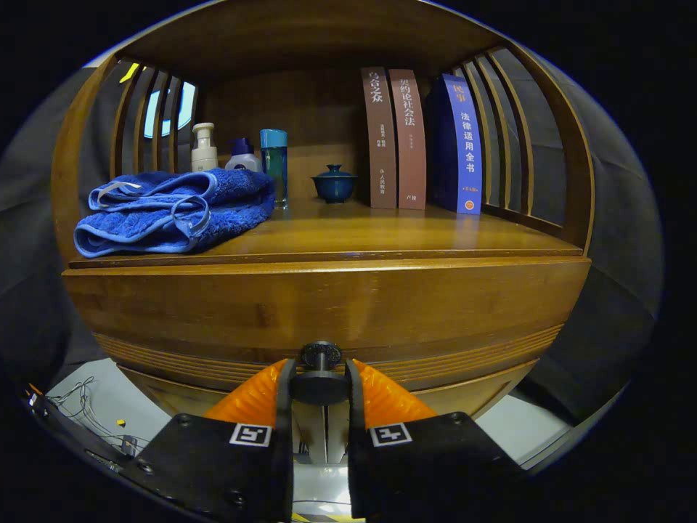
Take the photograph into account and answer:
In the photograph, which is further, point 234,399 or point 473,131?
point 473,131

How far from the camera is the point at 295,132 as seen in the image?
1.392 feet

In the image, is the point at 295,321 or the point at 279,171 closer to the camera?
the point at 295,321

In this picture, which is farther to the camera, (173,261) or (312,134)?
(312,134)

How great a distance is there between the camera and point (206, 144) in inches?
11.14

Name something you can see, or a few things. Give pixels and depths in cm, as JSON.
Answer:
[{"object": "drawer knob", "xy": [320, 378], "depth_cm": 10.3}]

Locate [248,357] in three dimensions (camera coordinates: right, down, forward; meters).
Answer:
(-0.064, 0.071, 0.134)

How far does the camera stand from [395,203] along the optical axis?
0.313 meters

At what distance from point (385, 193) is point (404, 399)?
11.08 inches

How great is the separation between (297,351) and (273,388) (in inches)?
1.56

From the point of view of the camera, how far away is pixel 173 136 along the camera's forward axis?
0.937 feet

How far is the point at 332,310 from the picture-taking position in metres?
0.126

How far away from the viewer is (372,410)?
80 mm

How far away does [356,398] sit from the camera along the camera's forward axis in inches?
3.48

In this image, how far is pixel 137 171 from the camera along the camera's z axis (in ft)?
0.717

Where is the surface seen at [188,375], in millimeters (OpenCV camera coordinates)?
(-125, 104, 136)

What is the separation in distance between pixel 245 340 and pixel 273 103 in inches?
20.47

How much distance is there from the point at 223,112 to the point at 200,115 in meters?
0.055
